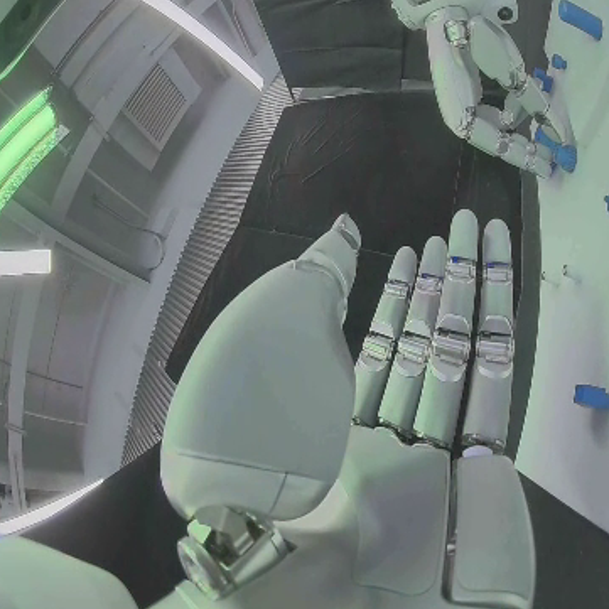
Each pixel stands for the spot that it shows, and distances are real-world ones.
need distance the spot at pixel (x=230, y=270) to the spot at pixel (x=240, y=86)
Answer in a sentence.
A string stretched from the spot at pixel (x=230, y=270) to the spot at pixel (x=240, y=86) would measure 1.70 m.
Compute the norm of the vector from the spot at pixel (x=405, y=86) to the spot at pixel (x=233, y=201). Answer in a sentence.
Taking depth into account, the spot at pixel (x=405, y=86) and the spot at pixel (x=233, y=201) are 1.13 m apart.
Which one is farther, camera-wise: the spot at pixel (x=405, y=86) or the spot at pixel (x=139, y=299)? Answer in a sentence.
Of the spot at pixel (x=405, y=86) and the spot at pixel (x=139, y=299), the one farther from the camera is the spot at pixel (x=139, y=299).
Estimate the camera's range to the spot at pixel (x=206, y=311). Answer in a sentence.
Relative to the camera, the spot at pixel (x=206, y=311) sits at a depth of 1.14 m.
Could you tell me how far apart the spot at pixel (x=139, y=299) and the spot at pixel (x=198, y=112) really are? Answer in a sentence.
The distance from the spot at pixel (x=139, y=299) to the spot at pixel (x=198, y=112) is 1.40 m.
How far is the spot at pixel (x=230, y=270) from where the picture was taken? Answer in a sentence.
Along the camera's viewing axis, the spot at pixel (x=230, y=270) is 1.15 m out.
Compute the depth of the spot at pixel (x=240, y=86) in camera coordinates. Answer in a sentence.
The depth of the spot at pixel (x=240, y=86) is 1.81 m.
